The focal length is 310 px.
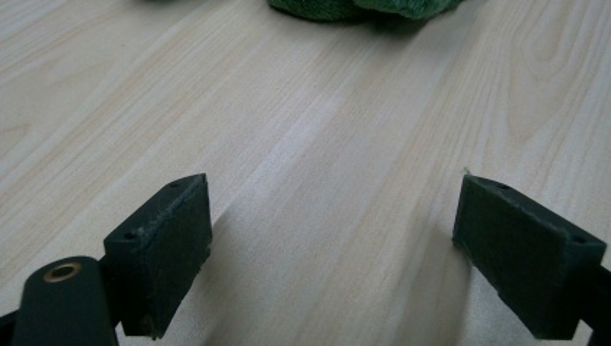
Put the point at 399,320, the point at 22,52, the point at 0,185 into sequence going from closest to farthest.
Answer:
the point at 399,320 < the point at 0,185 < the point at 22,52

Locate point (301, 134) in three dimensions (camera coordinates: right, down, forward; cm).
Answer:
(-0.1, -1.5, 12.3)

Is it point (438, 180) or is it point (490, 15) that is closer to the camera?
point (438, 180)

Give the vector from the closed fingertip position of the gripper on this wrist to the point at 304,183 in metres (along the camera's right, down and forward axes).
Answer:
(-0.010, -0.004, -0.001)

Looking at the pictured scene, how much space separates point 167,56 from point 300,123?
0.072 m

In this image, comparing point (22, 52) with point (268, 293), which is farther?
point (22, 52)

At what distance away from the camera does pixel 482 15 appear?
157mm

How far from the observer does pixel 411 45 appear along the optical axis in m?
0.147

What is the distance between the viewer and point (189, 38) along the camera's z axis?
0.487 ft

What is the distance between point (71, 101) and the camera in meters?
0.130

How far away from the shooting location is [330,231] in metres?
0.105

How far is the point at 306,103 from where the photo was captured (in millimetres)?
130

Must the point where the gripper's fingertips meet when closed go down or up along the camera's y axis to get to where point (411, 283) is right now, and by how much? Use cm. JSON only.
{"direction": "down", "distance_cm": 2.7}

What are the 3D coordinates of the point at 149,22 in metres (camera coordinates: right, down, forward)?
(-0.078, -0.075, 0.154)

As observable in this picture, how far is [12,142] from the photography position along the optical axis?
12.1cm

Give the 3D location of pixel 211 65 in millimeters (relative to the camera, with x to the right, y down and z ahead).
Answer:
(-42, -48, 140)

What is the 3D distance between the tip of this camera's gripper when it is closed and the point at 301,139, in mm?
25

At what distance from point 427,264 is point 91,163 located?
0.409 ft

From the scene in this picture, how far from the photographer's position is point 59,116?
0.127 meters

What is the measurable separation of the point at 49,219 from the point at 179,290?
0.070 m

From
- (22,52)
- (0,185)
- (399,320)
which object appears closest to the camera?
(399,320)

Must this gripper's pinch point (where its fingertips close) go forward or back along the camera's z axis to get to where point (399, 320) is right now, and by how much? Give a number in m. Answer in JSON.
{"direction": "back", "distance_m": 0.021}

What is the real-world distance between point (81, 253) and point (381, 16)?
0.531 feet

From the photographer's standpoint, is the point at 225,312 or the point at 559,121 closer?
the point at 225,312

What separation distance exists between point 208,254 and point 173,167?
38 mm

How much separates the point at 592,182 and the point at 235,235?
0.130 metres

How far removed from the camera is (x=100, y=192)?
111 millimetres
